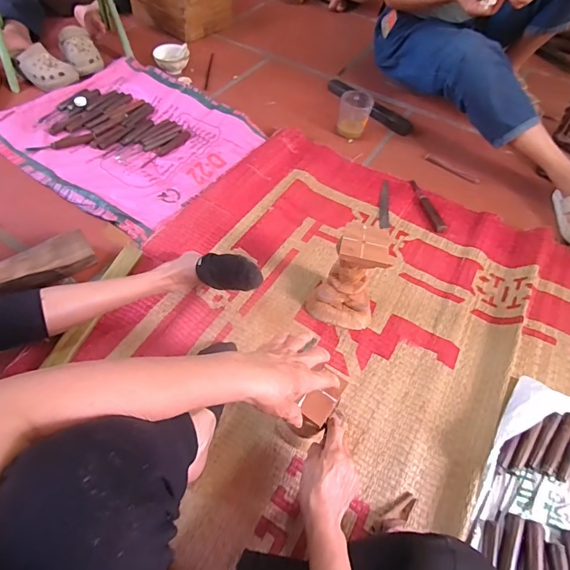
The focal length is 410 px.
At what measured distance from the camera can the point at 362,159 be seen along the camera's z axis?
1065mm

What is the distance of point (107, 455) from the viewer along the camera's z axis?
0.837 feet

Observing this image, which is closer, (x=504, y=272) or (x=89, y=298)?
(x=89, y=298)

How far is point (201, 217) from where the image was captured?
0.888 meters

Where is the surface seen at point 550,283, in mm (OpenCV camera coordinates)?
(546, -6, 872)

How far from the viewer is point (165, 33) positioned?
4.531 feet

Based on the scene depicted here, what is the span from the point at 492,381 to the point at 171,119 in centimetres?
96.2

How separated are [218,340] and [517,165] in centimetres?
89.5

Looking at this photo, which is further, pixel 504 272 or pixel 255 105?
pixel 255 105

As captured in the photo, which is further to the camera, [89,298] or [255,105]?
[255,105]

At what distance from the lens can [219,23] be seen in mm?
1346

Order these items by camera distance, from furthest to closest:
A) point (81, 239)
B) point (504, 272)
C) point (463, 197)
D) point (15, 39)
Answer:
point (15, 39), point (463, 197), point (504, 272), point (81, 239)

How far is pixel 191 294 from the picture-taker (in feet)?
2.573

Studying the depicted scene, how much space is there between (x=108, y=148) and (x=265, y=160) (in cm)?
39.7

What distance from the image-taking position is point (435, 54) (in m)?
0.980

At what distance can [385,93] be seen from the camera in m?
1.265

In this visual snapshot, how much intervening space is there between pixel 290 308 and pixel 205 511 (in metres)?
0.359

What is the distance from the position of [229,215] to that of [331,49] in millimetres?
1142

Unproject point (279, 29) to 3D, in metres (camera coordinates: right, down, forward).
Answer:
(-0.022, -1.046, 1.617)

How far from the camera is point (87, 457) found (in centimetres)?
24.7

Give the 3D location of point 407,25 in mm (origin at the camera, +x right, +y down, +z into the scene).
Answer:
(334, -715, 1098)

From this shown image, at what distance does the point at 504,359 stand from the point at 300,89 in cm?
94.0

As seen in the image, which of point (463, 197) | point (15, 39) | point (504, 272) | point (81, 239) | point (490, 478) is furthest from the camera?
point (15, 39)
